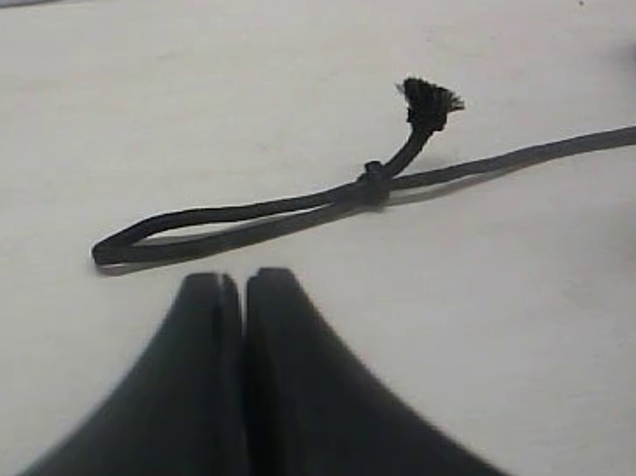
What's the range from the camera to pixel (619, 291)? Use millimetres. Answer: 388
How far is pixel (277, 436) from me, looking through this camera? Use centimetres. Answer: 8
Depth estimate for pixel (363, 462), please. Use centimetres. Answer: 7
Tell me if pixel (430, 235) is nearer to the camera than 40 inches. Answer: Yep
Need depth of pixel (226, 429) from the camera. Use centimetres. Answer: 8
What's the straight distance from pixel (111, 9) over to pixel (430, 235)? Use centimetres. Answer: 34
